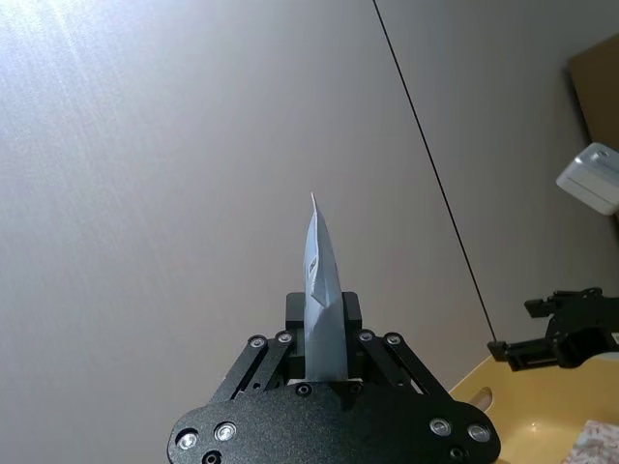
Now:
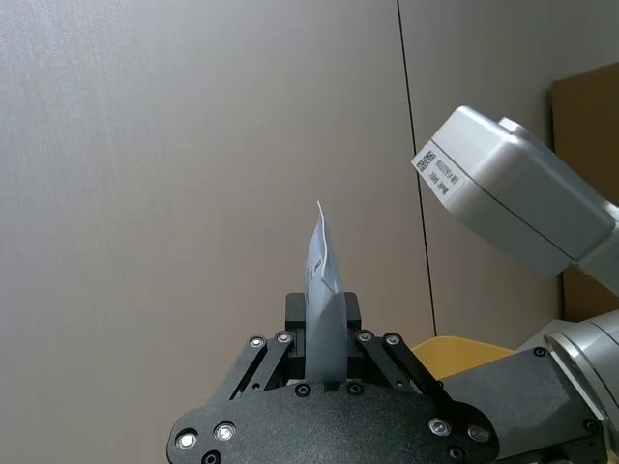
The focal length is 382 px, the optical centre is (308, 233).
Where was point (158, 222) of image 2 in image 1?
[208, 307]
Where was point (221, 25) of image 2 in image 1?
[227, 115]
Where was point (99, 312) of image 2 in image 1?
[173, 400]
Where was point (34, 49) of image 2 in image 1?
[79, 189]
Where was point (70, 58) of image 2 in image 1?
[108, 187]
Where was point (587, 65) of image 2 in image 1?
[604, 26]
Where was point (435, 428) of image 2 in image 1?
on the gripper
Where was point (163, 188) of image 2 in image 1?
[207, 276]
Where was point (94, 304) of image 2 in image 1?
[168, 394]
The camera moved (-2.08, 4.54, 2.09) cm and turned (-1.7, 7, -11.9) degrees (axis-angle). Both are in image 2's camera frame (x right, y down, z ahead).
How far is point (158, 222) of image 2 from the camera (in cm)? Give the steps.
In image 1: (208, 307)
Lens distortion: small
Corrected for the turn = (208, 307) rotated by (1.7, -7, 11.9) degrees = (144, 270)
Parallax in y = 270 - 222 = 48 px
Pixels from centre = 270 - 233 = 37 px
Depth = (focal length * move down - pixels from centre * move ahead) / parallax = (382 * 4.54 - 37 * 2.09) / 48 = (1734.28 - 77.33) / 48 = 1656.95 / 48 = 34.5 cm
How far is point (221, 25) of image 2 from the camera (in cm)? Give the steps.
In image 1: (227, 115)
Lens distortion: small
Corrected for the turn = (227, 115) rotated by (1.7, -7, 11.9) degrees = (205, 79)
Parallax in y = 79 - 25 = 54 px
Pixels from centre = 79 - 233 = -154 px
Depth = (focal length * move down - pixels from centre * move ahead) / parallax = (382 * 4.54 - (-154) * 2.09) / 54 = (1734.28 - (-321.86)) / 54 = 2056.14 / 54 = 38.1 cm
